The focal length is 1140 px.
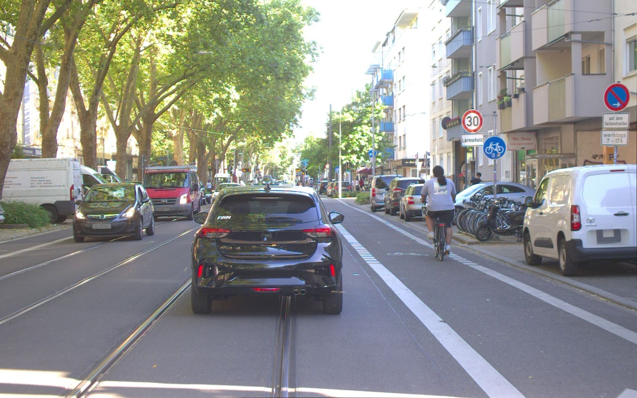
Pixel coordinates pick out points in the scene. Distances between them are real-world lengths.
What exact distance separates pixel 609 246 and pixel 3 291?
9.29 m

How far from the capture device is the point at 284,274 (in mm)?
11913

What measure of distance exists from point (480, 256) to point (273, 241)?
12.4m

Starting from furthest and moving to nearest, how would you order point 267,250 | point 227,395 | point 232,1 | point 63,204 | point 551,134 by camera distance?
1. point 232,1
2. point 551,134
3. point 63,204
4. point 267,250
5. point 227,395

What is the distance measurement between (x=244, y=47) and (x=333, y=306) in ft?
191

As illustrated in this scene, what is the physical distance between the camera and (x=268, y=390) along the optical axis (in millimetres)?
8272

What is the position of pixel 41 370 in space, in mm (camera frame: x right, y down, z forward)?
(-2184, 1389, 9022)

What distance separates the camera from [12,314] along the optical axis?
12.8 meters

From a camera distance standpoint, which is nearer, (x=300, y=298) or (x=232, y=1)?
(x=300, y=298)

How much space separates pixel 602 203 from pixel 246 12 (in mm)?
42576

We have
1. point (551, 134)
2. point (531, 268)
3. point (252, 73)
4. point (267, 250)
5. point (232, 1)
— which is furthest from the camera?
point (252, 73)

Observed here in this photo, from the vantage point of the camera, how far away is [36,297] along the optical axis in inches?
580

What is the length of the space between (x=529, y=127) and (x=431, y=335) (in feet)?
131

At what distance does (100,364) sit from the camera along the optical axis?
937 centimetres

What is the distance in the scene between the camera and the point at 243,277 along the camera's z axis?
39.2 ft

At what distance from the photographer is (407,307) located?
45.7 ft

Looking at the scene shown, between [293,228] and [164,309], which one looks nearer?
[293,228]

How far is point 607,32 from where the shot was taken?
38929mm

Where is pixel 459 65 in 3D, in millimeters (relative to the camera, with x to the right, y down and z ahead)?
(9725, -8756, 77316)

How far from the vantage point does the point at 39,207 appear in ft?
131

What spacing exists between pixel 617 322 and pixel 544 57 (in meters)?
33.5

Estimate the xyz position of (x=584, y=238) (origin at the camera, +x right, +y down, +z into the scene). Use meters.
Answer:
(4.27, 0.68, 18.11)

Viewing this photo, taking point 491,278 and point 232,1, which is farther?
point 232,1
